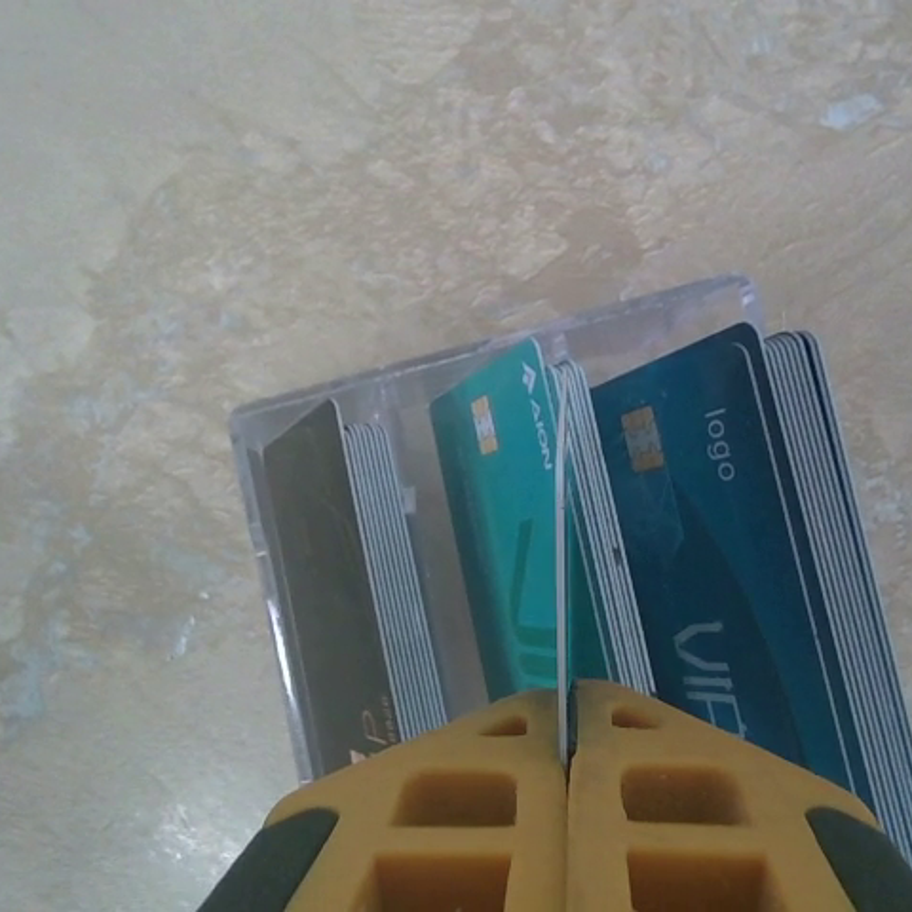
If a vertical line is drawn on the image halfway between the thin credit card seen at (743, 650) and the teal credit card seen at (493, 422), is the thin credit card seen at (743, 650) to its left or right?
Right
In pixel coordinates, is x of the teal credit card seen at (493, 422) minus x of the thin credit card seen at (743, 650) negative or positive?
Negative
